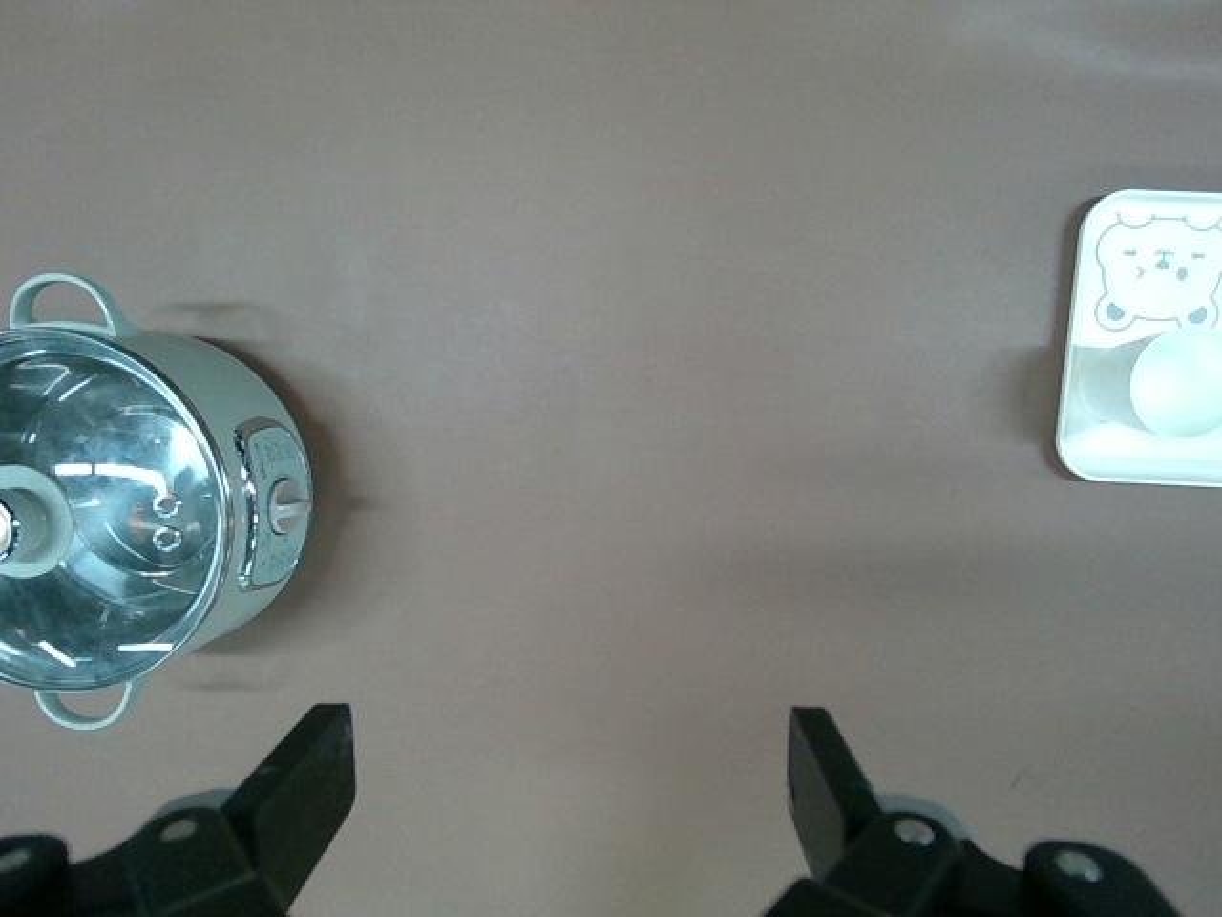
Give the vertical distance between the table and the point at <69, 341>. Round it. 13 cm
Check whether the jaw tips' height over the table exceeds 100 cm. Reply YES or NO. NO
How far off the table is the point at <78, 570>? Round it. 9 cm
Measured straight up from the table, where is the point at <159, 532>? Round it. 6 cm
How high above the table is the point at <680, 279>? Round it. 0 cm
